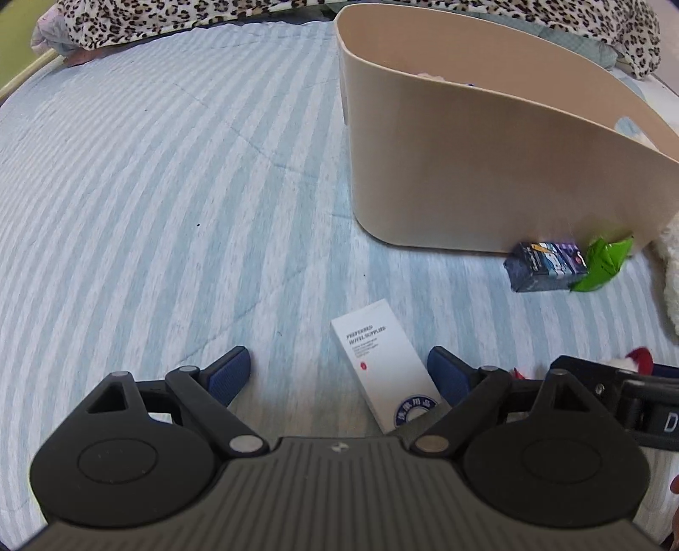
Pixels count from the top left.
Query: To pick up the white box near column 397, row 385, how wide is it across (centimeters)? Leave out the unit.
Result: 3.0
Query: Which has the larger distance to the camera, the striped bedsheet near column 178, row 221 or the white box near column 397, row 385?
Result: striped bedsheet
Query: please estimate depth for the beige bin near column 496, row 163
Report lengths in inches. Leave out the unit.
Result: 4.8
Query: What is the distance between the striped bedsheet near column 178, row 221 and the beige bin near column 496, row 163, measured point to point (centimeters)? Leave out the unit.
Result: 19.0
